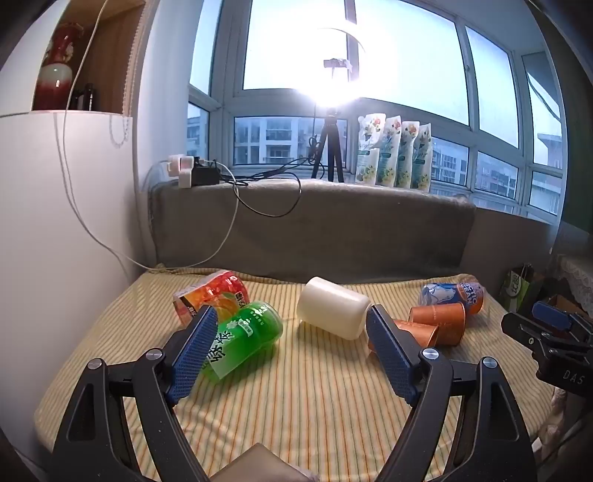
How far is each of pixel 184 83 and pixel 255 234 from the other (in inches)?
24.91

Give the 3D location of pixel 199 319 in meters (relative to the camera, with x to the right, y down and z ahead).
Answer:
(-0.043, 0.033, 0.095)

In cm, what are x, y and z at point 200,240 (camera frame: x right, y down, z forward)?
(-21.4, -1.4, 49.9)

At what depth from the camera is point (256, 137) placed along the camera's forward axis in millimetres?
1170

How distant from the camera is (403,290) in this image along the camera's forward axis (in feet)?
1.432

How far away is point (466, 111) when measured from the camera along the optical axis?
3.349ft

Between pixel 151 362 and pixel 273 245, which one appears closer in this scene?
pixel 151 362

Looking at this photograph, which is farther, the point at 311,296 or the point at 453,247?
the point at 453,247

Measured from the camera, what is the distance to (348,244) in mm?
501

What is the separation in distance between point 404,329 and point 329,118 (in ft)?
1.671

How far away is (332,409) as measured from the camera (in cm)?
20.6

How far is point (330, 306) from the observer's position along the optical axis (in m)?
0.308

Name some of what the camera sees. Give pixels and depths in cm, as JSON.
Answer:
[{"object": "white cup", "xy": [334, 312], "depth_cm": 30.3}, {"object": "green cup", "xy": [241, 339], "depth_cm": 24.8}]

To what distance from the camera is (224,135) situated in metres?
1.100

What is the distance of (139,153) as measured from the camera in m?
0.453

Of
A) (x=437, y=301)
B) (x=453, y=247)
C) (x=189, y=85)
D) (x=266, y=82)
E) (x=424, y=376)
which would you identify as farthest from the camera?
(x=266, y=82)

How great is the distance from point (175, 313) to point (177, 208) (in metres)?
0.251

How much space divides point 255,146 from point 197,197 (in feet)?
2.801
